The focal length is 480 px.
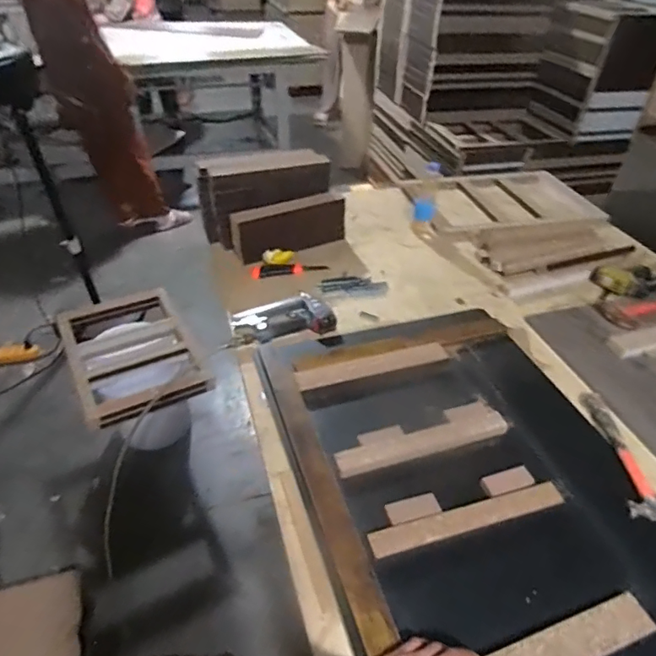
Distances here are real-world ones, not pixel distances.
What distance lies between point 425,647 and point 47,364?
87.08 inches

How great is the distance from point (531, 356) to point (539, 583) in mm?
503

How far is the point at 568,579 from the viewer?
64.8 cm

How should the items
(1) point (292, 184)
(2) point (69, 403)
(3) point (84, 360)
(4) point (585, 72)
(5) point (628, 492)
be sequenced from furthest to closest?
(4) point (585, 72), (2) point (69, 403), (3) point (84, 360), (1) point (292, 184), (5) point (628, 492)

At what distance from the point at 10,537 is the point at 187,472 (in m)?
0.600

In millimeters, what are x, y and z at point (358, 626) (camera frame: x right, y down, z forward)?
(39, 379, 575)

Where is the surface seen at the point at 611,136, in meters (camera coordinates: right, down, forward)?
(1.389, -0.925, 2.417)

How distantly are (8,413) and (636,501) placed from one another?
2207 millimetres

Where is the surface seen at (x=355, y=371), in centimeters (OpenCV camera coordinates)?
(5.5, 9.0, 95.5)

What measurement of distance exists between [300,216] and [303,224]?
0.022m

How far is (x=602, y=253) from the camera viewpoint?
134.2 centimetres

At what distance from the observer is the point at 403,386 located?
936mm

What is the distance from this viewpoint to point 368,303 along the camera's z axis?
46.78 inches

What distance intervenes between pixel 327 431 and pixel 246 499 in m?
1.014

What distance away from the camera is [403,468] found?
771mm

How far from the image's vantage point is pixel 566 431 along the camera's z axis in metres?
0.854

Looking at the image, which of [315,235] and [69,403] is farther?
[69,403]

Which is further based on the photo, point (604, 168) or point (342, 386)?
point (604, 168)

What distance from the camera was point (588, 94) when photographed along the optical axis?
2.333 metres

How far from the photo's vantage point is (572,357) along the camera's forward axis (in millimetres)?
1025

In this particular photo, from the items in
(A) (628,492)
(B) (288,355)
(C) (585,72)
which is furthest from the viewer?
(C) (585,72)

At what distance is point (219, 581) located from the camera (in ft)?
4.895

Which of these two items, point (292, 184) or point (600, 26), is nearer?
point (292, 184)
